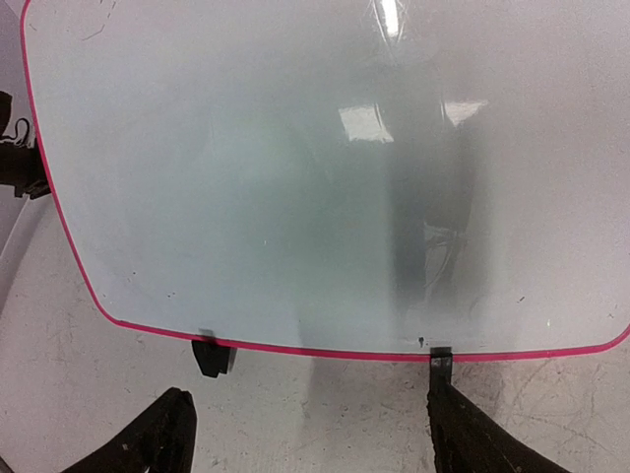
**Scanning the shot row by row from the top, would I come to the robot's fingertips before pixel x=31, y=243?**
no

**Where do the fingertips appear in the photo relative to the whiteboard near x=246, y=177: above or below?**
below

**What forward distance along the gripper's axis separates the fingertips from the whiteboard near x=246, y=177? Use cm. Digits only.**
10.3

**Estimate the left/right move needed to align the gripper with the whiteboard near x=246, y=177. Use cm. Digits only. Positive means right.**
-3.3

